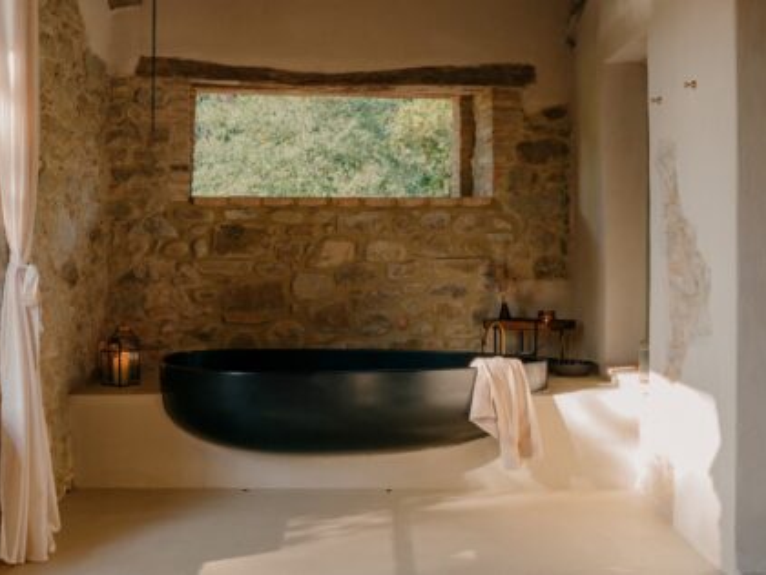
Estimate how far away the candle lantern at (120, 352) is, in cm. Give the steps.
Opposite edges: (120, 325), (120, 387)
Actual span ~ 35.0 cm
Apparent span = 387 - 325 = 62 px
Focal length ~ 870 px
Distance = focal length * actual span / apparent span = 870 * 35.0 / 62 = 491.1 cm
